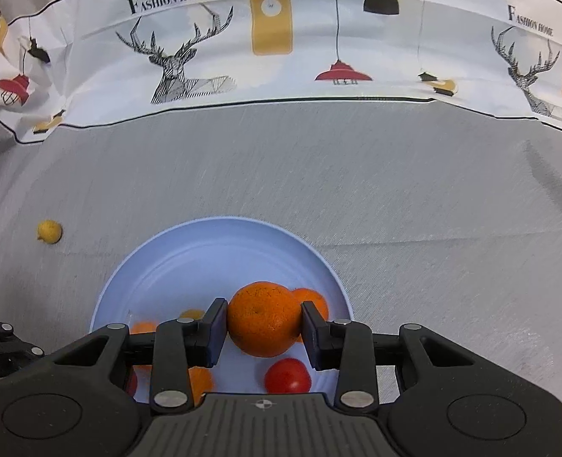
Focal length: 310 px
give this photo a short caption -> a black gripper holds an orange fruit over a pale blue plate.
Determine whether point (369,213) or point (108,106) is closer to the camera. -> point (369,213)
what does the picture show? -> it shows a gripper with an orange fruit between its fingers, over a plate of colourful round items on a grey surface.
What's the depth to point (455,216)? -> 279mm
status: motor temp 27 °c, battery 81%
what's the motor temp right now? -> the motor temp is 27 °c.
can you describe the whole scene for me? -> a black gripper is holding an orange citrus fruit above a pale blue plate with more round items on it, including a red one. the plate sits on a grey surface, with a small yellowish round thing off to the left. along the back there's a white cloth printed with deer and hanging lamps.
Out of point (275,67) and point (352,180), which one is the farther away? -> point (275,67)
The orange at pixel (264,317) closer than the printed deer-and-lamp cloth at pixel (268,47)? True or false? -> true
